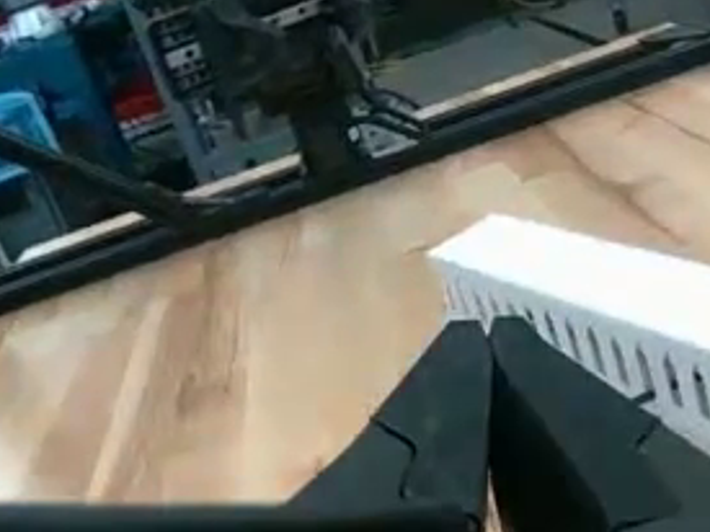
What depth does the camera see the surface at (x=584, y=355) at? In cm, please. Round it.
37 cm.
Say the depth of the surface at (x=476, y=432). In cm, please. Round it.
7 cm.
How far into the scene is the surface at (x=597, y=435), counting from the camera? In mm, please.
73 mm.
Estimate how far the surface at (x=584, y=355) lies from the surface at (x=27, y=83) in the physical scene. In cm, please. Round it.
227 cm.
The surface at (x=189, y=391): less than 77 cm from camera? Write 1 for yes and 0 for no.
1
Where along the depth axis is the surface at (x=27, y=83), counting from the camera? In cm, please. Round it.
234 cm.
